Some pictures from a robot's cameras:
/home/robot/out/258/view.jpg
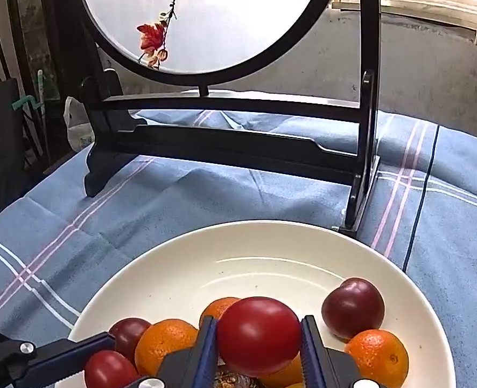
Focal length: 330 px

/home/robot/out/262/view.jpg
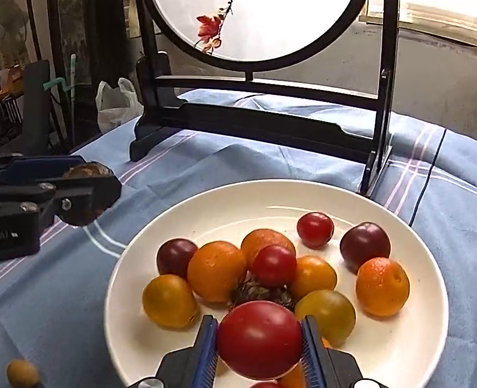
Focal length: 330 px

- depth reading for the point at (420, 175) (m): 0.393
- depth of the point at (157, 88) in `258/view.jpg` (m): 1.260
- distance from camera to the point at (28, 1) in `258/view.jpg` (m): 1.188
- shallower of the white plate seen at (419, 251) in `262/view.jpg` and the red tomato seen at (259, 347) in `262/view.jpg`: red tomato
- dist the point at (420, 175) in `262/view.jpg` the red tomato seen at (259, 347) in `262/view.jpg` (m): 0.383
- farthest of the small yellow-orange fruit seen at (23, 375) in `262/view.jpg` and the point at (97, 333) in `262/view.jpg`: point at (97, 333) in `262/view.jpg`
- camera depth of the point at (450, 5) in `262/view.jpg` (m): 0.712
